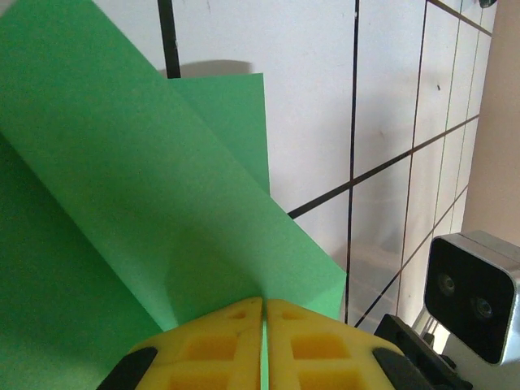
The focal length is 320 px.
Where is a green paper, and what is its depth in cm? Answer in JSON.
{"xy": [197, 240], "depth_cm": 7.6}
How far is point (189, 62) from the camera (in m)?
0.082
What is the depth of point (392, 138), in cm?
20.2
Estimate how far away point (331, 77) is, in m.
0.134
